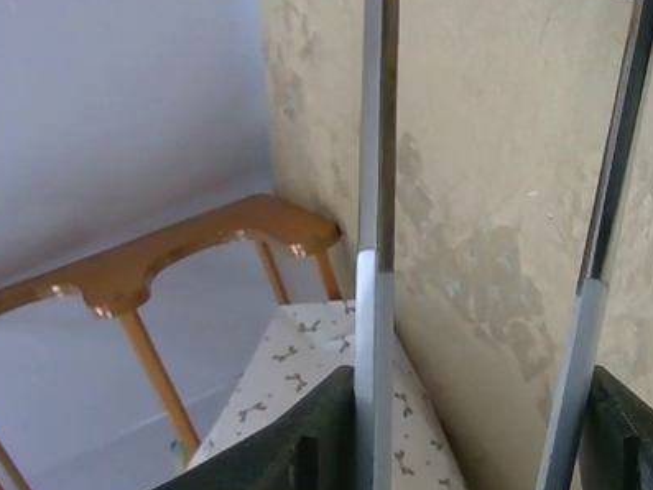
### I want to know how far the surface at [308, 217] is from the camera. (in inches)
22.5

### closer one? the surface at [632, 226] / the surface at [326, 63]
surface at [632, 226]

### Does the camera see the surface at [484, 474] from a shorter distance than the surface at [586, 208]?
no

